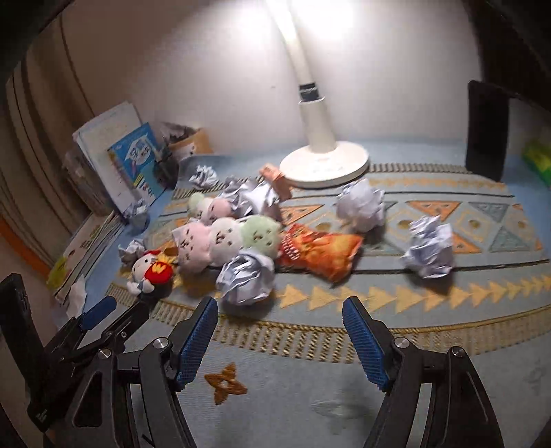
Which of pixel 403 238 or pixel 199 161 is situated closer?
pixel 403 238

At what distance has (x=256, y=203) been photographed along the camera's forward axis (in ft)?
0.753

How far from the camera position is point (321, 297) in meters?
0.184

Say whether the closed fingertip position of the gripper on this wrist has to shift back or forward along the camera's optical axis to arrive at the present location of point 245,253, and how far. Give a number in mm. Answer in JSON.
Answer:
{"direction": "forward", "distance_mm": 50}

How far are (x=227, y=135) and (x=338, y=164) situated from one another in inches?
11.21

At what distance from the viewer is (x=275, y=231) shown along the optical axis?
210 mm

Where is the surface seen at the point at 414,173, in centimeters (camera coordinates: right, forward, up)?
(21.0, 26.4, 10.9)

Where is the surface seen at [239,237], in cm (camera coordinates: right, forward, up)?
(-3.7, 20.4, 0.6)

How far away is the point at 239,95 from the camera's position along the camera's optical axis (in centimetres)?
36.4

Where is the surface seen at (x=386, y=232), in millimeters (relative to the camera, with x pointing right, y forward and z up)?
(118, 210, 13)

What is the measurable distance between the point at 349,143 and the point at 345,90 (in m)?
0.107

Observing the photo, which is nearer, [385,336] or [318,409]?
[385,336]

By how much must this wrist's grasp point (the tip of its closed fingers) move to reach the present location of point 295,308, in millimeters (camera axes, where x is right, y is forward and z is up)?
(15, 55, -21)

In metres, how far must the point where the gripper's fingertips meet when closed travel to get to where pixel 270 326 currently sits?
0.061

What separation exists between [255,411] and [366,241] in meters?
0.192

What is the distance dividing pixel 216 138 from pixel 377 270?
458mm

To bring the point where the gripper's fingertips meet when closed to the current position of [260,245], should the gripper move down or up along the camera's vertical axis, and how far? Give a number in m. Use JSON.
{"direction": "up", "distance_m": 0.035}

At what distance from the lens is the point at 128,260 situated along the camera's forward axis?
30.5 cm

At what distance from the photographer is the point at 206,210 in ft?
0.934

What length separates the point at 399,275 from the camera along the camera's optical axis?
0.171 m

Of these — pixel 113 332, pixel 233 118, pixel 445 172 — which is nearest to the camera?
pixel 113 332

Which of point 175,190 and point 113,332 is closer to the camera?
point 113,332

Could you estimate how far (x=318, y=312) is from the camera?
0.574 ft

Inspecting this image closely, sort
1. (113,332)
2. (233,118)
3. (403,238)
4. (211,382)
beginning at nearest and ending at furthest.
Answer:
1. (113,332)
2. (211,382)
3. (403,238)
4. (233,118)

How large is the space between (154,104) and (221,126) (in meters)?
0.225

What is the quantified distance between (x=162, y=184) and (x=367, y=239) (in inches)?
21.94

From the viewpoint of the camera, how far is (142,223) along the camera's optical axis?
39.2 centimetres
